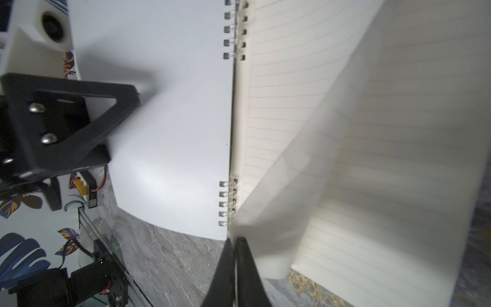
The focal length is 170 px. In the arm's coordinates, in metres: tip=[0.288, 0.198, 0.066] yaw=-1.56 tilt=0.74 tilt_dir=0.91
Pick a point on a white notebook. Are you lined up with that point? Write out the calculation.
White notebook: pixel (360, 131)
Where the gripper would land if lowered straight down: (281, 213)
Error right in the image ≈ 0.053 m
Error up in the image ≈ 0.062 m
Image right, in the arm's axes = (cos(yaw), sin(yaw)) = (cos(-1.56), sin(-1.56)) = (0.011, -1.000)
Image up, in the arm's axes = (-sin(yaw), cos(yaw)) = (1.000, 0.011)
Move = error right × image right + error up × image up = 0.053 × (0.011, -1.000) + 0.062 × (1.000, 0.011) = (0.063, -0.052) m
Target = tip + move = (0.288, 0.198) + (0.063, -0.052) = (0.351, 0.146) m
Distance to move = √(0.063² + (-0.052)²) = 0.082 m
Lined up (within 0.02 m)? 0.082 ≥ 0.02, so no
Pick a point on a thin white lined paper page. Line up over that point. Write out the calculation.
Thin white lined paper page: pixel (381, 250)
Where the gripper would land if lowered straight down: (281, 213)
Error right in the image ≈ 0.065 m
Error up in the image ≈ -0.006 m
Image right, in the arm's axes = (cos(yaw), sin(yaw)) = (cos(-1.56), sin(-1.56)) = (0.011, -1.000)
Image up, in the arm's axes = (-sin(yaw), cos(yaw)) = (1.000, 0.011)
Move = error right × image right + error up × image up = 0.065 × (0.011, -1.000) + (-0.006) × (1.000, 0.011) = (-0.005, -0.065) m
Target = tip + move = (0.288, 0.198) + (-0.005, -0.065) = (0.283, 0.133) m
Distance to move = √((-0.005)² + (-0.065)²) = 0.065 m
Already lined up (within 0.02 m)? 0.065 ≥ 0.02, so no
